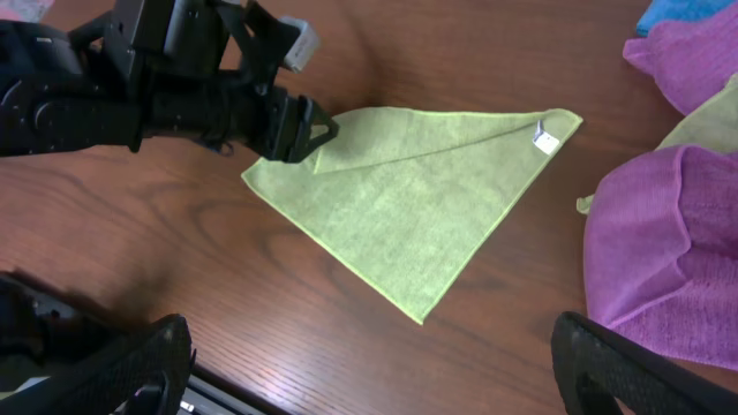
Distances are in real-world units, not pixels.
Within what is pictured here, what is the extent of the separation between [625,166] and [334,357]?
35.2 cm

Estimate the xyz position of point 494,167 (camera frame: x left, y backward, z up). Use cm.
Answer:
(-15.1, -44.0, 4.5)

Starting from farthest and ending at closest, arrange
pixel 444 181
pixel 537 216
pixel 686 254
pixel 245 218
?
pixel 245 218, pixel 444 181, pixel 537 216, pixel 686 254

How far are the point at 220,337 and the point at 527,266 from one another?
0.356 meters

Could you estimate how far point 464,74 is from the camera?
1.637ft

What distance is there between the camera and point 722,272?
328 millimetres

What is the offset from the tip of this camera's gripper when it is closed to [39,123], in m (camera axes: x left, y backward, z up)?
(0.193, -0.125, 0.084)

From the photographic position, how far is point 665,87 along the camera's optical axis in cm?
41.8

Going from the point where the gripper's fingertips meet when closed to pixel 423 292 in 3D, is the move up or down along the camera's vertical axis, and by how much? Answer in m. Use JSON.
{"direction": "down", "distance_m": 0.059}

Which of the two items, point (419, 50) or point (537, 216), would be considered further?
point (419, 50)

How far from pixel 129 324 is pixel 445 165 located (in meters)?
0.445

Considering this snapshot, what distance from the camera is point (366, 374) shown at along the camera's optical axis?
390 mm

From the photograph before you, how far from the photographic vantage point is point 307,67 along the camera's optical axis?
0.562 m

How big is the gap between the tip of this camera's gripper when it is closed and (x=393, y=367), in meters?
0.322

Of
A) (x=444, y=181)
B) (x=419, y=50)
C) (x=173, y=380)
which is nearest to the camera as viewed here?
(x=173, y=380)

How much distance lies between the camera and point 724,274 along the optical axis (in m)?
0.327

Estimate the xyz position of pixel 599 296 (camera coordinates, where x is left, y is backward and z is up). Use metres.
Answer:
(-0.221, -0.351, -0.086)

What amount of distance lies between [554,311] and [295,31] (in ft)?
1.204

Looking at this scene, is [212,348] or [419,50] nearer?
[212,348]

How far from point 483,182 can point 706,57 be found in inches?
10.47

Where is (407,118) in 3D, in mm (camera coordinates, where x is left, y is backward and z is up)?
(-54, -484, 113)

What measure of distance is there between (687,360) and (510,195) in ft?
0.709

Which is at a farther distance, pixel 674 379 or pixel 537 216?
pixel 537 216

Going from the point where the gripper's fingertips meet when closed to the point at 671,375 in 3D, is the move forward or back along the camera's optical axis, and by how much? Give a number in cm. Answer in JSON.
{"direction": "back", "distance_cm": 3.2}

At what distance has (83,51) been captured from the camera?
26.9 cm

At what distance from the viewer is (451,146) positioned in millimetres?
458

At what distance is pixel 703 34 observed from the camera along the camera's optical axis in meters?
0.396
